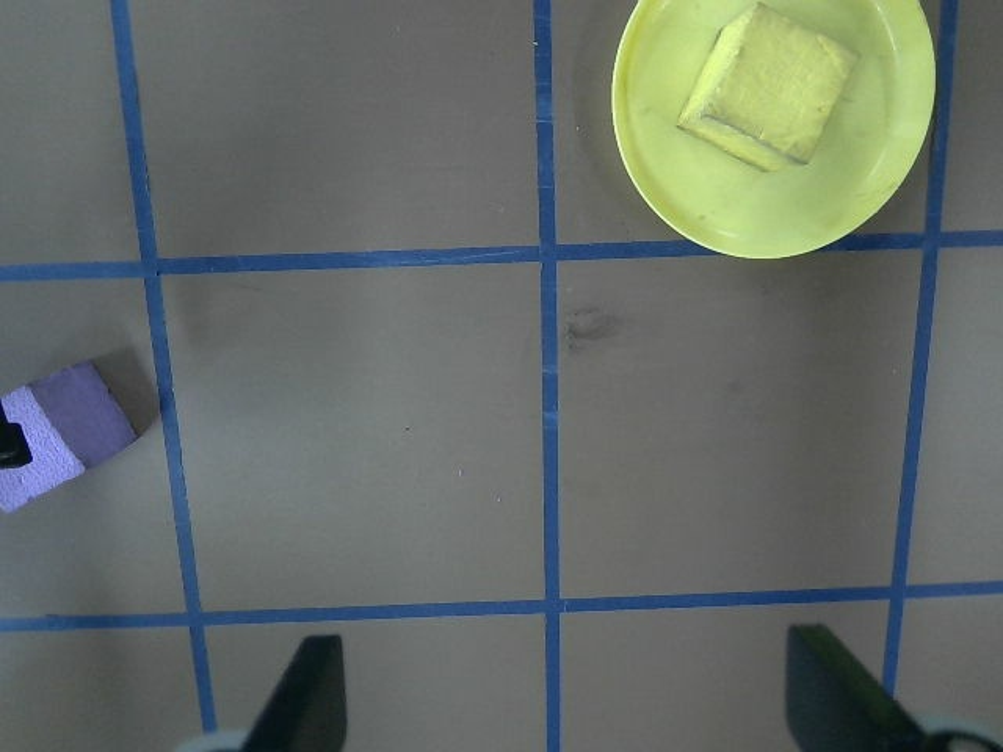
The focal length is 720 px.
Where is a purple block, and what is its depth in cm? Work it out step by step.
Position in the image: (74, 423)
Endpoints: (23, 388), (71, 477)
Size in the image = √((71 - 23)² + (477 - 388)²) = 101 px
Actual size ≈ 5.8 cm
Distance from the camera = focal length × actual size / size in the image = 720 × 5.8 / 101 = 41.3 cm
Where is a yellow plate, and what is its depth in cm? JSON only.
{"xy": [740, 210], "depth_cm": 43.9}
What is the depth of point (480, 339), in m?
0.459
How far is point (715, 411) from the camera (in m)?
0.472
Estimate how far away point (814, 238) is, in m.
0.433
